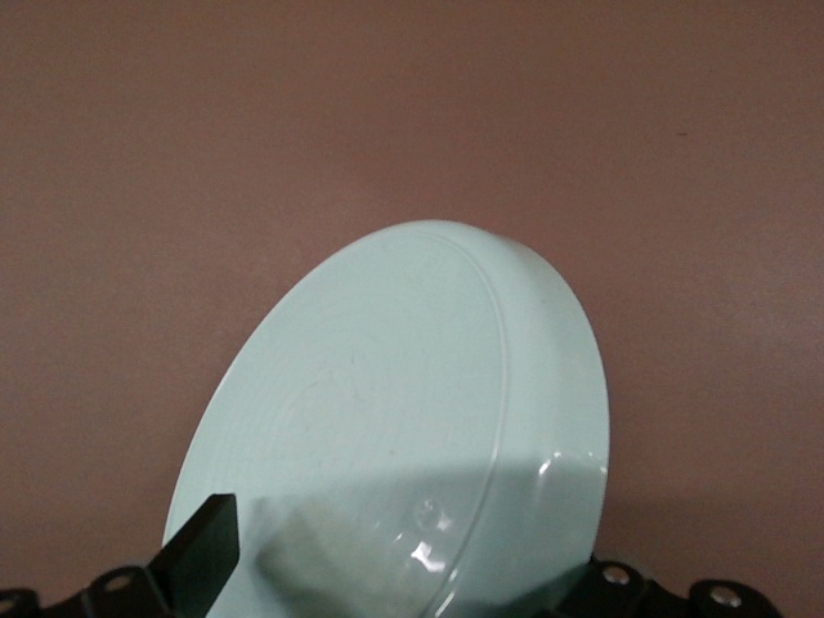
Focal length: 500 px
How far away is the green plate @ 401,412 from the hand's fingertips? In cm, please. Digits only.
4.6
